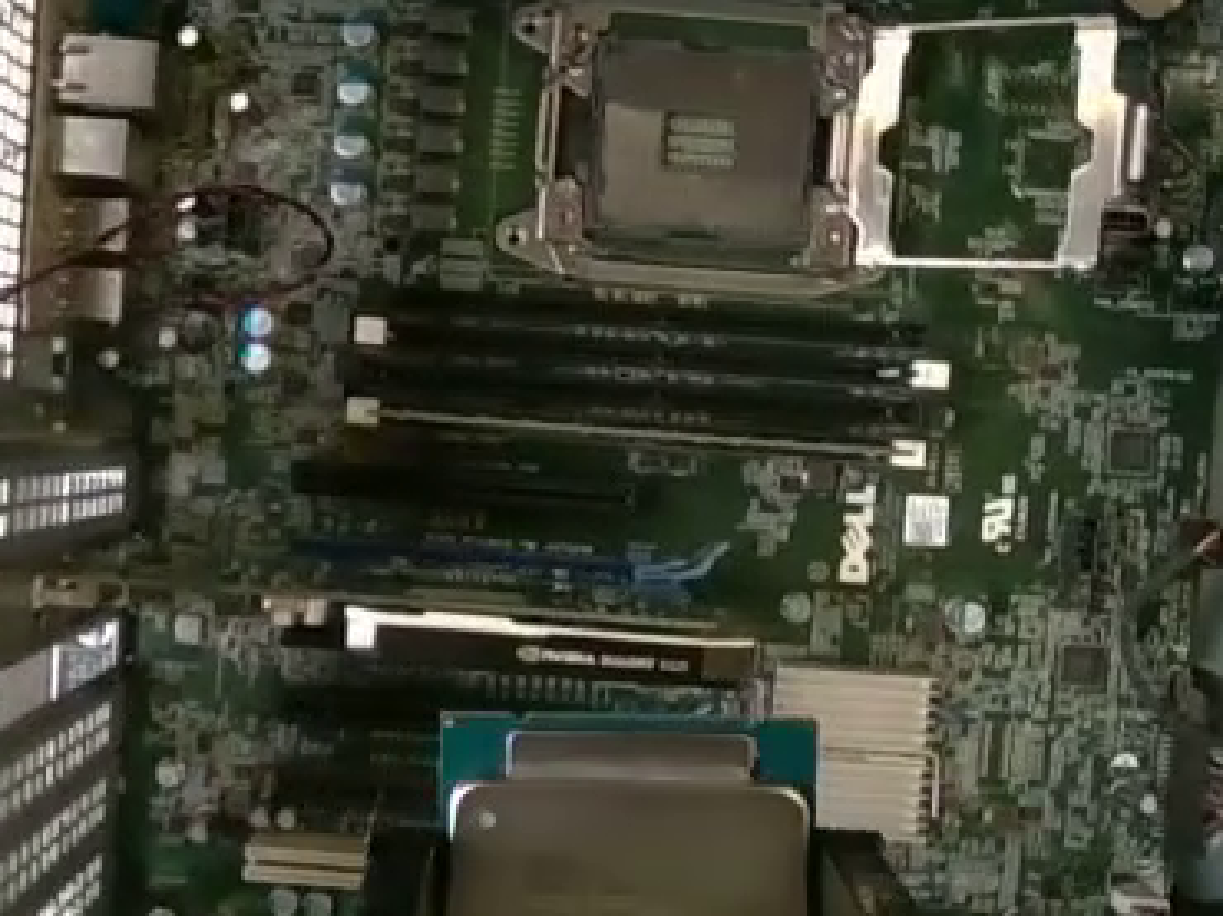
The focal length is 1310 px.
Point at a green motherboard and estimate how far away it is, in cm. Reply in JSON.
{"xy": [689, 289], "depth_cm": 34.6}
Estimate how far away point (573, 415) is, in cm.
34.6
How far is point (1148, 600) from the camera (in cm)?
34.9
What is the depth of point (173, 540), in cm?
35.2
